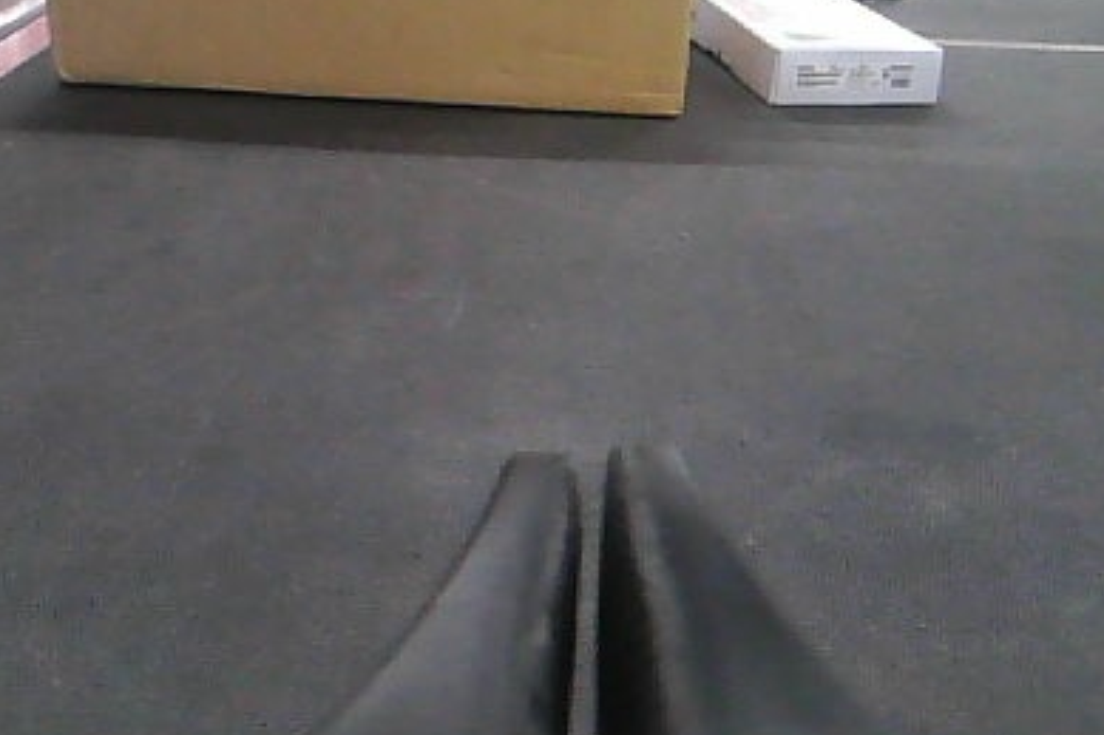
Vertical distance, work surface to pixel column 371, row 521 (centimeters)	0.0
